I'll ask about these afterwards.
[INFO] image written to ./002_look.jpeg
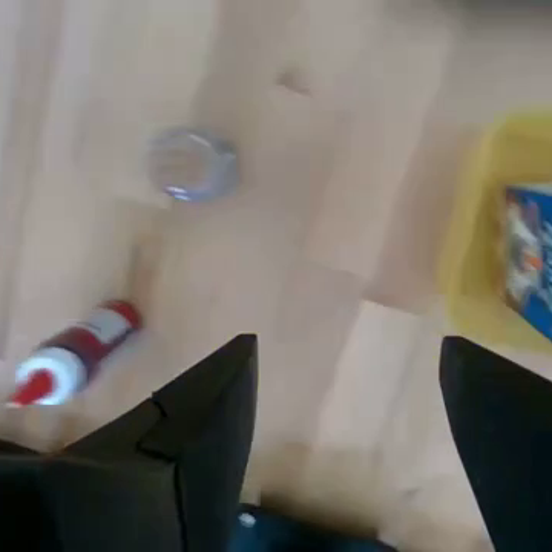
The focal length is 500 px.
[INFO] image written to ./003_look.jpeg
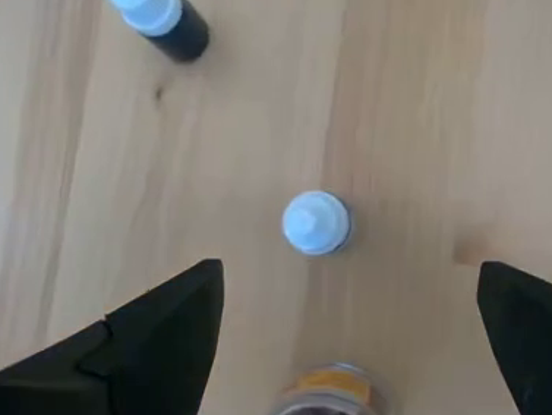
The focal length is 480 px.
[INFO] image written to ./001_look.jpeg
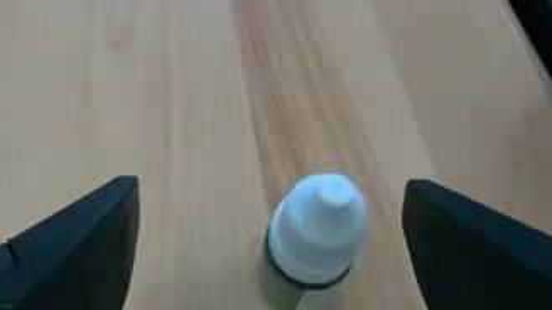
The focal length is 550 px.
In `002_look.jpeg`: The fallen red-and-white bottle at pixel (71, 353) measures 3.2 cm across.
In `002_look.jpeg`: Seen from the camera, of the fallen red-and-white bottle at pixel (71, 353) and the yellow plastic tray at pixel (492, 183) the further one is the yellow plastic tray.
